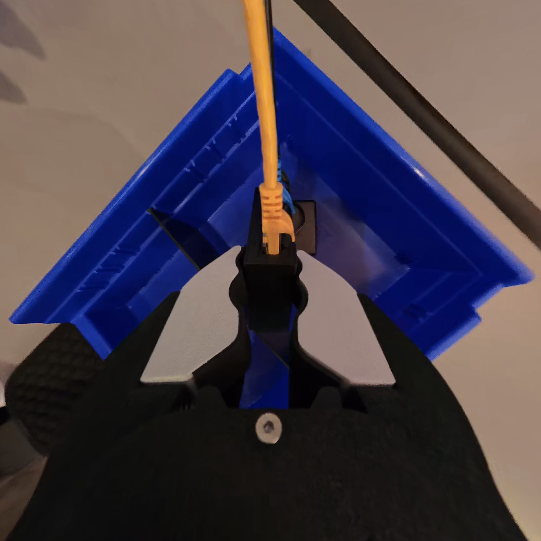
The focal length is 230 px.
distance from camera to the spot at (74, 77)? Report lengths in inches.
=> 10.7 inches.
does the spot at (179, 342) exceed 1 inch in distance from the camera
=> Yep.
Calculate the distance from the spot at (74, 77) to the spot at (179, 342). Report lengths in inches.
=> 15.1 inches.
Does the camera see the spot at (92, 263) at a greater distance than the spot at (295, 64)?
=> Yep.
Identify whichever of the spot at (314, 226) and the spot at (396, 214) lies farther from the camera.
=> The spot at (314, 226).
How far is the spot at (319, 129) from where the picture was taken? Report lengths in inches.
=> 6.8 inches.
